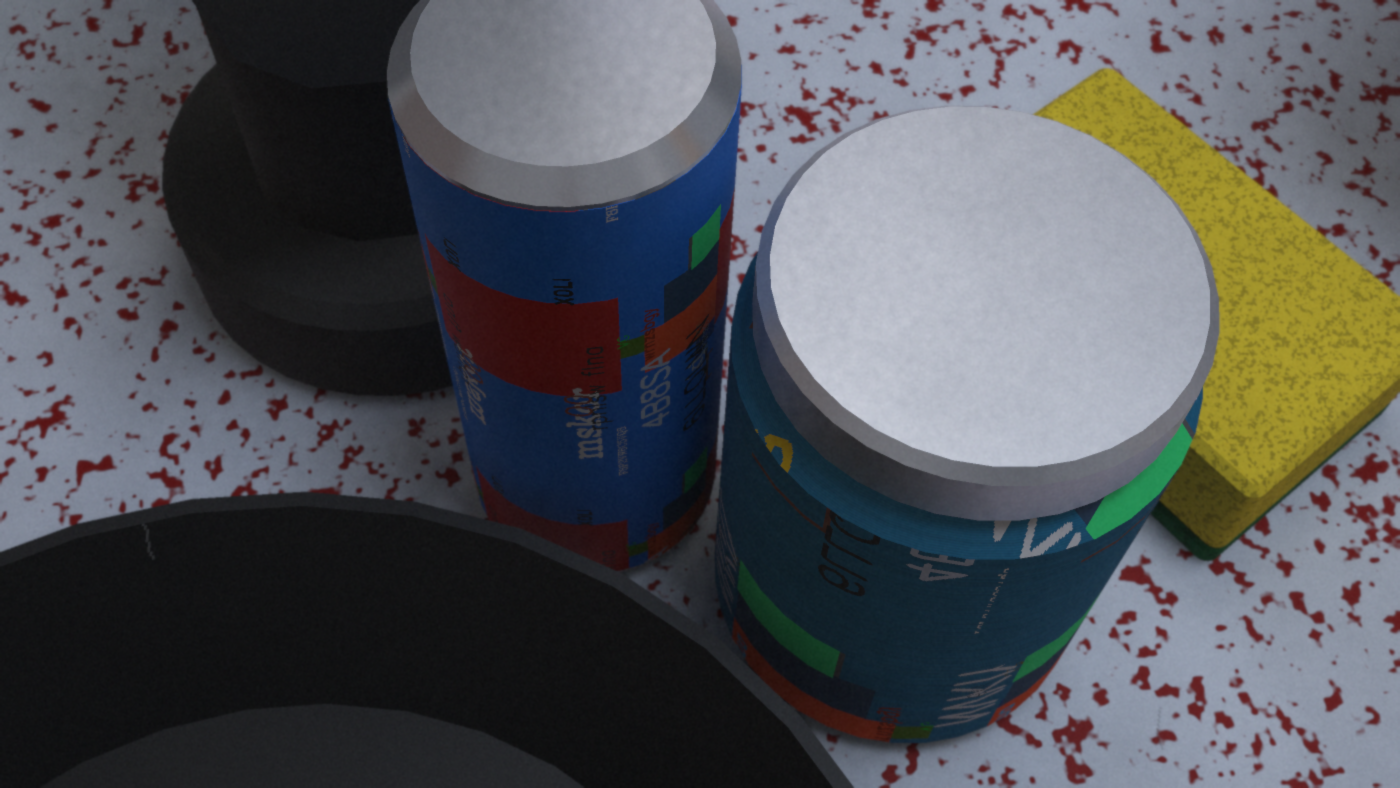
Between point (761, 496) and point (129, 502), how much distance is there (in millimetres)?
158

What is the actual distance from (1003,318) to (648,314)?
56mm

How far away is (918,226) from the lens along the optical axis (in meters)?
0.233

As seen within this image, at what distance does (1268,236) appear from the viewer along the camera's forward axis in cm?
33.4

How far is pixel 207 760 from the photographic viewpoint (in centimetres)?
29.8

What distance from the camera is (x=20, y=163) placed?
0.379 meters

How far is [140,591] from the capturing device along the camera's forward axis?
11.24 inches

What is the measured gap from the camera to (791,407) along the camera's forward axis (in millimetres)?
227

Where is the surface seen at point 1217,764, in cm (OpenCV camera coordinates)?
(10.5, 7.5, 30.6)

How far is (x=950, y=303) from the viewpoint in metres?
0.226

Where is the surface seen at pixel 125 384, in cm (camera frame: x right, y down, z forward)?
(-13.2, -0.2, 34.7)

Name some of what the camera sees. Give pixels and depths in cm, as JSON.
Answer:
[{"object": "jar", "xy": [950, 412], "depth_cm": 21.6}]

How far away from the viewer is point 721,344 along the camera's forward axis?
0.279 m

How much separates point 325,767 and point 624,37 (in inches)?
6.28

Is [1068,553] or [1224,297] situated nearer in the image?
[1068,553]

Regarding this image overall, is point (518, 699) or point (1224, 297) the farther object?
point (1224, 297)

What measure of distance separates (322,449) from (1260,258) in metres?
0.212

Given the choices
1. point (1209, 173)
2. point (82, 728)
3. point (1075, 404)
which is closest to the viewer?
point (1075, 404)
